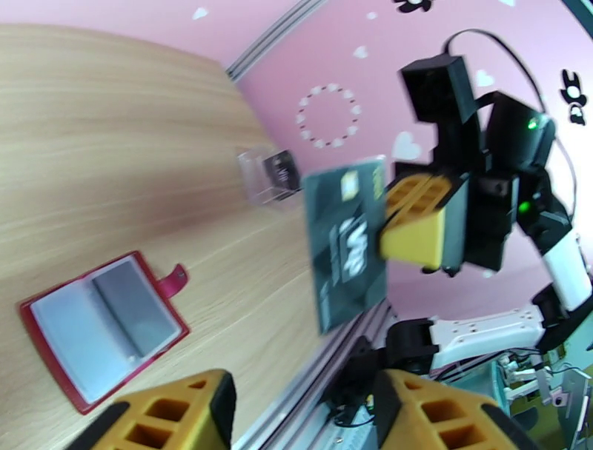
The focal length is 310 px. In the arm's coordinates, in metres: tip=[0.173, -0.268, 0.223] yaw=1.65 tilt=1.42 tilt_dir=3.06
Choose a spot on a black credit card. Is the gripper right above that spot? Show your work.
Black credit card: pixel (345, 197)
Where the gripper would land: (117, 423)
Error right in the image ≈ 0.003 m
Error up in the image ≈ 0.082 m
Image right, in the arm's axes = (cos(yaw), sin(yaw)) = (cos(1.65), sin(1.65)) = (-0.079, 0.997)
Image up, in the arm's axes = (-sin(yaw), cos(yaw)) = (-0.997, -0.079)
Move = error right · image right + error up · image up = 0.003 · (-0.079, 0.997) + 0.082 · (-0.997, -0.079) = (-0.082, -0.003) m
Target = tip + move = (0.173, -0.268) + (-0.082, -0.003) = (0.091, -0.271) m
Distance to move = √((-0.082)² + (-0.003)²) = 0.082 m
Lined up (within 0.02 m)? 0.082 ≥ 0.02, so no
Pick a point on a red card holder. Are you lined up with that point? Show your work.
Red card holder: pixel (167, 286)
Where the gripper would land: (117, 423)
Error right in the image ≈ 0.009 m
Error up in the image ≈ 0.157 m
Image right, in the arm's axes = (cos(yaw), sin(yaw)) = (cos(1.65), sin(1.65)) = (-0.079, 0.997)
Image up, in the arm's axes = (-sin(yaw), cos(yaw)) = (-0.997, -0.079)
Move = error right · image right + error up · image up = 0.009 · (-0.079, 0.997) + 0.157 · (-0.997, -0.079) = (-0.157, -0.003) m
Target = tip + move = (0.173, -0.268) + (-0.157, -0.003) = (0.016, -0.271) m
Distance to move = √((-0.157)² + (-0.003)²) = 0.157 m
Lined up (within 0.02 m)? 0.157 ≥ 0.02, so no
